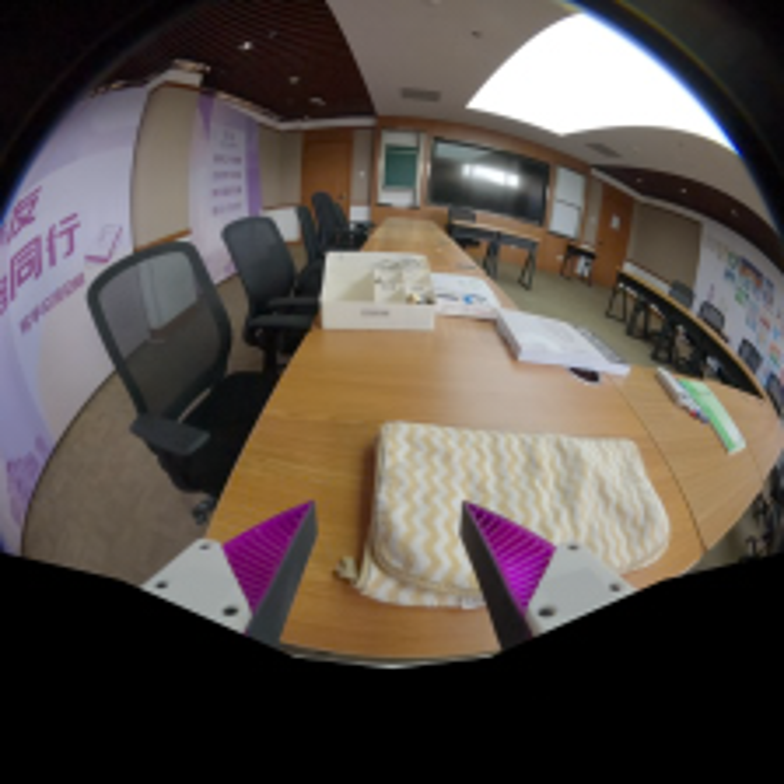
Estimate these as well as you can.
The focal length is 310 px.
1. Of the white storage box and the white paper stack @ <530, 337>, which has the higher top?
The white storage box is taller.
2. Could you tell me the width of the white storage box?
Close to 209 mm.
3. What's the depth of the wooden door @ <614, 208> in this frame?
Approximately 4370 mm.
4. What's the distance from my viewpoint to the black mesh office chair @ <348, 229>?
It's about 2643 mm away.
